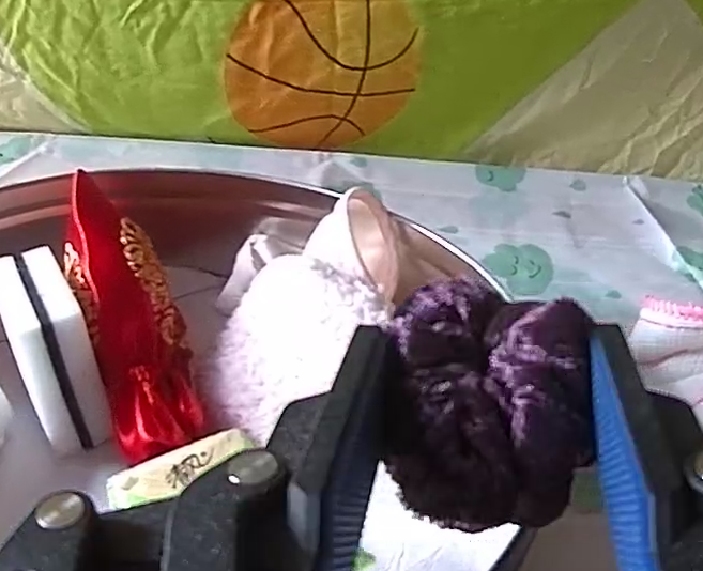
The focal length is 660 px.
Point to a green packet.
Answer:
(174,475)

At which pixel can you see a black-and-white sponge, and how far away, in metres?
(41,352), 0.202 metres

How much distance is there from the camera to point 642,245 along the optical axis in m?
0.41

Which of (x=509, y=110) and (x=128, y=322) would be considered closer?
(x=128, y=322)

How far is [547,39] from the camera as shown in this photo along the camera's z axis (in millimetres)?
447

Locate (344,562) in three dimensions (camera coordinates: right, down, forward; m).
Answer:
(-0.002, 0.038, 0.084)

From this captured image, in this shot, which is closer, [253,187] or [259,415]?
[259,415]

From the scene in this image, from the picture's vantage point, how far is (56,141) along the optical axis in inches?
20.13

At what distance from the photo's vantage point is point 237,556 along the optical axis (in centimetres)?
7.2

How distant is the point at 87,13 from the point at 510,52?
330mm

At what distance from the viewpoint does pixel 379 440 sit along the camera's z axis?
0.364 ft

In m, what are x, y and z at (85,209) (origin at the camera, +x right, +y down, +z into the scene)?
(-0.107, -0.026, 0.245)

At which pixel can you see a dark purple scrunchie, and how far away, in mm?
(485, 411), 111 mm

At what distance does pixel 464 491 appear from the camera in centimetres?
11.0

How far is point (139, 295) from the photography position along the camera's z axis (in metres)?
0.23

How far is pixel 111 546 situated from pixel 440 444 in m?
0.06

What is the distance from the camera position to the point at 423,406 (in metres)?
0.11

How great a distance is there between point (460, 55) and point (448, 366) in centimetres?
39.1

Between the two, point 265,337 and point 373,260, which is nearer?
point 265,337

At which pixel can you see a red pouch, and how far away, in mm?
[132,336], 220 mm

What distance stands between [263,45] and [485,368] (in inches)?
15.53
